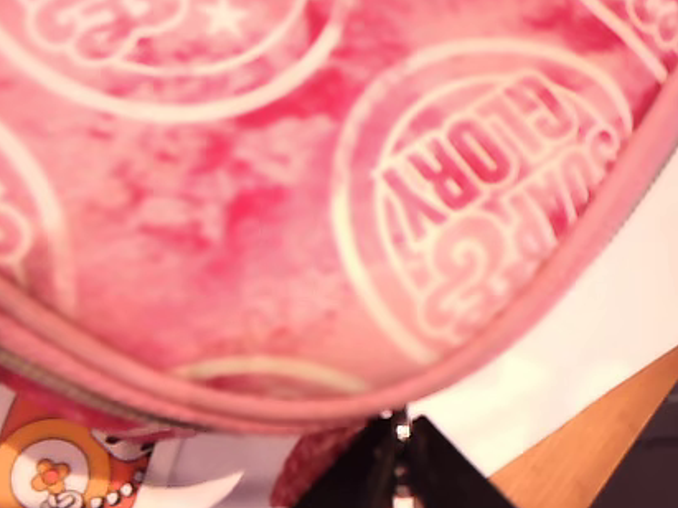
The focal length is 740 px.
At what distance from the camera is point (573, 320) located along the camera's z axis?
215 mm

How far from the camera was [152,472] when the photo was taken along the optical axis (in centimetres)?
18.3

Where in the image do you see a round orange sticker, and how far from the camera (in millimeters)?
[42,482], 178 millimeters

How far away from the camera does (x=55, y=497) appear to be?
178 millimetres

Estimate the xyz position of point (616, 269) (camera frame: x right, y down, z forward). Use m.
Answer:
(0.083, 0.005, 0.221)

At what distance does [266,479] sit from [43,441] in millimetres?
53

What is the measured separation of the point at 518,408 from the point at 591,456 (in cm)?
2.6

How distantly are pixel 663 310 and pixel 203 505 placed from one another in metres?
0.144

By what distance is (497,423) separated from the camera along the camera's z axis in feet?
0.671

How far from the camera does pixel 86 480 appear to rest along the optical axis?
18.0 cm

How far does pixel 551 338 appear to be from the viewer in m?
0.212

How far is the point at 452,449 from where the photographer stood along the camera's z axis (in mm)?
115

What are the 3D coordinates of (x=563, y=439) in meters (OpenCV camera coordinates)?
(0.064, 0.053, 0.208)

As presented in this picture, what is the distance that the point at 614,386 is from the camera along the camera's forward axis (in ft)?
0.702

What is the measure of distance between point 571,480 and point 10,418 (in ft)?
0.483

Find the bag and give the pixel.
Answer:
[249,119]
